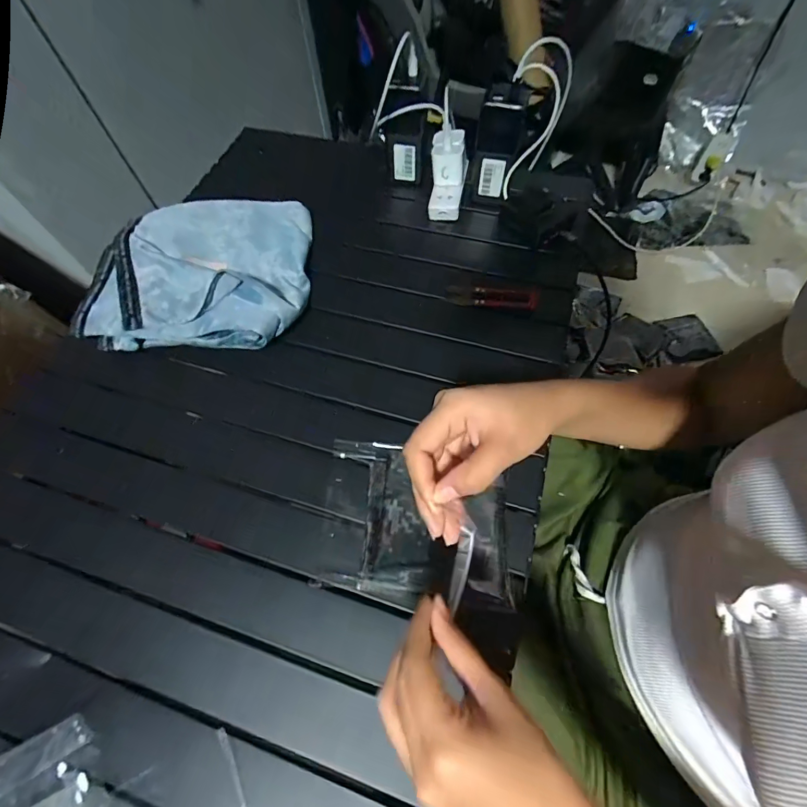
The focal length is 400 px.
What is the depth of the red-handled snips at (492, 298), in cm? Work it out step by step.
Opposite edges: (447, 295), (538, 301)
Actual size ~ 11.3 cm
Size in pixels = sqrt((538 - 447)**2 + (301 - 295)**2) = 91 px
Distance from the camera = focal length * actual size / size in pixels = 400 * 11.3 / 91 = 49.7 cm
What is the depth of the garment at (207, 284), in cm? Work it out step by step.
Opposite edges: (87, 290), (309, 287)
Actual size ~ 28.6 cm
Size in pixels = sqrt((309 - 87)**2 + (290 - 287)**2) = 222 px
Distance from the camera = focal length * actual size / size in pixels = 400 * 28.6 / 222 = 51.5 cm
